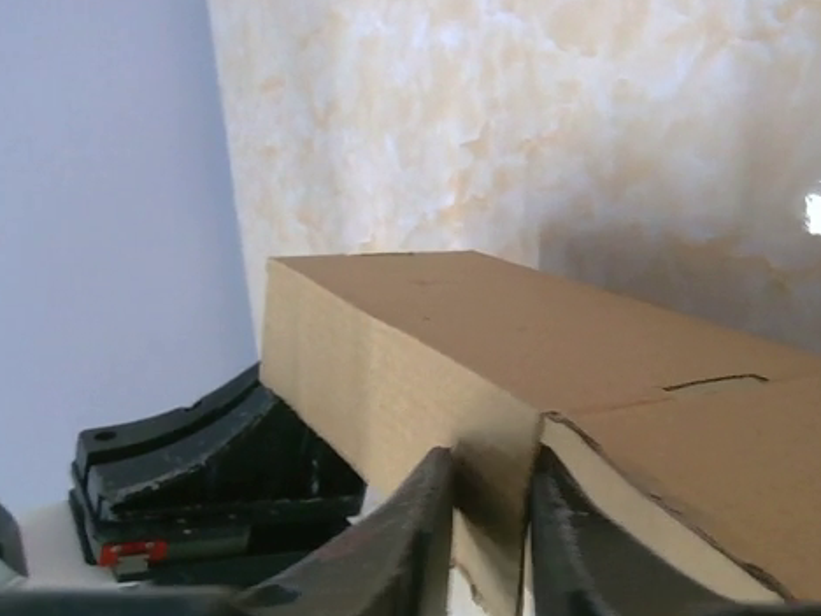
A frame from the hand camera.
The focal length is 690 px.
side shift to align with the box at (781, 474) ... 53 mm to the right
